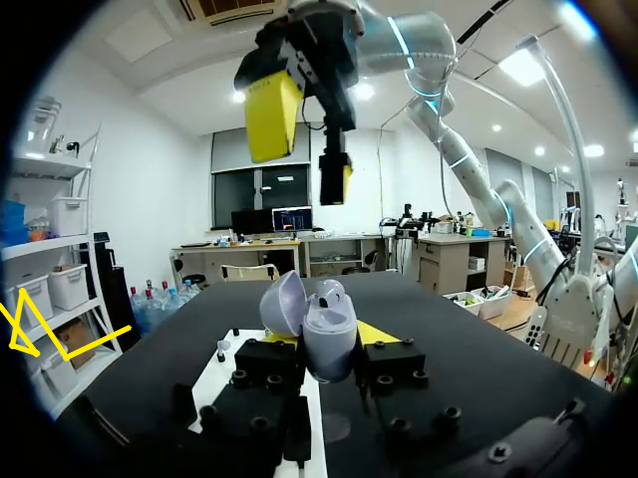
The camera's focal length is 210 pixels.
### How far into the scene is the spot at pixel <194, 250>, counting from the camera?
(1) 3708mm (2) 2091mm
2

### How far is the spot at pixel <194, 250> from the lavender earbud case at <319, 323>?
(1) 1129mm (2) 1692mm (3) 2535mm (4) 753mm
3

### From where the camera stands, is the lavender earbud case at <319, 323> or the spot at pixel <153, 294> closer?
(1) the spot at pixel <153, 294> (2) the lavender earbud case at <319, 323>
2

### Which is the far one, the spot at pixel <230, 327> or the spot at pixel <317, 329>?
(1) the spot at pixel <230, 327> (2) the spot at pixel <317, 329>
1

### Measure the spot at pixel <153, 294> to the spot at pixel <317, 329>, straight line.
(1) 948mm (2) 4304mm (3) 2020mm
3

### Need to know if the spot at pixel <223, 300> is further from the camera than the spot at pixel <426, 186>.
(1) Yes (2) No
2

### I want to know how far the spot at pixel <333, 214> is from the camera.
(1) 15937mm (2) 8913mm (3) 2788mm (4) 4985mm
3

